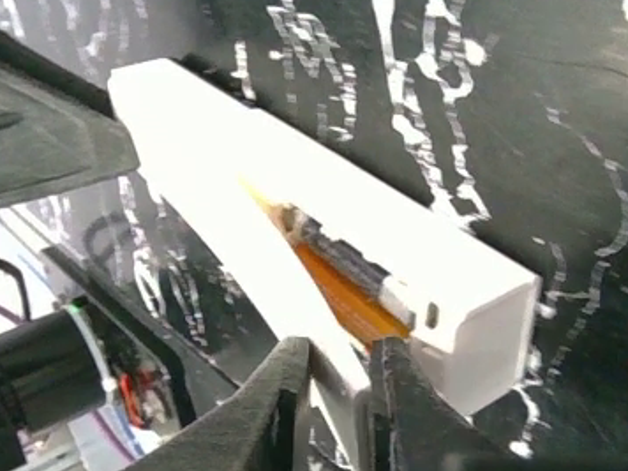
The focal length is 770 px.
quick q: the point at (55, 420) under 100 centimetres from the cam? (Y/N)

Y.

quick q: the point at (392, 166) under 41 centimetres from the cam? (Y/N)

Y.

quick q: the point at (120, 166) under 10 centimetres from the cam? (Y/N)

N.

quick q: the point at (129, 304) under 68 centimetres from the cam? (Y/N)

Y.

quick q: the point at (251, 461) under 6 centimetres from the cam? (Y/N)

N.

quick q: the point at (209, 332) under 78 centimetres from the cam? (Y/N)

Y.

